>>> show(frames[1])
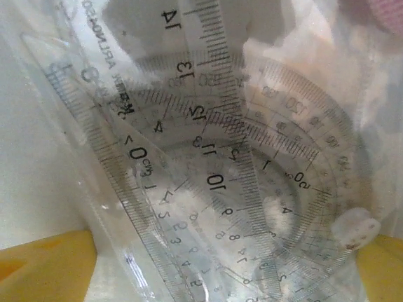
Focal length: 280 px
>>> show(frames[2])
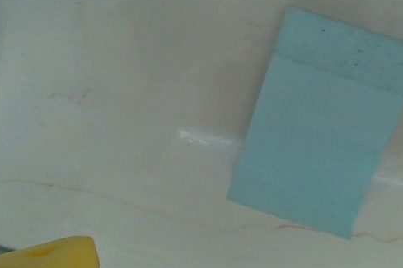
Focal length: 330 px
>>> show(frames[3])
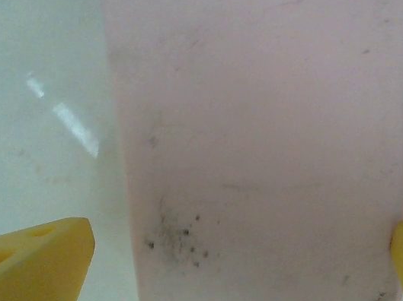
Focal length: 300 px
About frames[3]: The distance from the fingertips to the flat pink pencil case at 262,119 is 3.7 cm.
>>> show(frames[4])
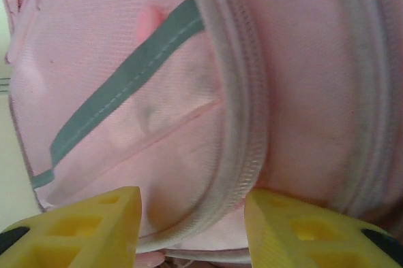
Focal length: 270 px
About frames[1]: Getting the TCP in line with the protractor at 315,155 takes 2.4 cm to the right and 3.7 cm up.
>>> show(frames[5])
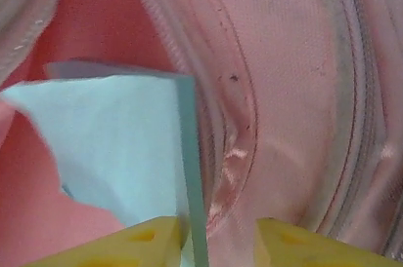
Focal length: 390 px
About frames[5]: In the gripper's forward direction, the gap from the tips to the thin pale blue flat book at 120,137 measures 2.5 cm.
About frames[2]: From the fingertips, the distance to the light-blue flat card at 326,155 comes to 5.2 cm.
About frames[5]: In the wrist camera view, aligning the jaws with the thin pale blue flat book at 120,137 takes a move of 2.8 cm to the left and 1.2 cm up.
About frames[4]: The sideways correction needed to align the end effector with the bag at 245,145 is 1.4 cm to the right.
